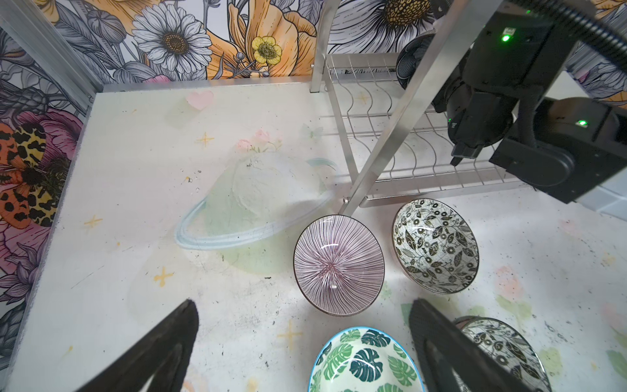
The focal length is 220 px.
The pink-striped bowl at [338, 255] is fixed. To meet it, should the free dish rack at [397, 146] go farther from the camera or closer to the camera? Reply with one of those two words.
Farther.
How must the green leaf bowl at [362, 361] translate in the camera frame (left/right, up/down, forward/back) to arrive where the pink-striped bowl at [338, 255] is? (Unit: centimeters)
Left 2.3 cm; up 10.8 cm; forward 4.9 cm.
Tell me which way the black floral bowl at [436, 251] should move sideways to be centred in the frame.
Left.
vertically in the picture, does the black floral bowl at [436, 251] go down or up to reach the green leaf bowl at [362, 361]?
Down.
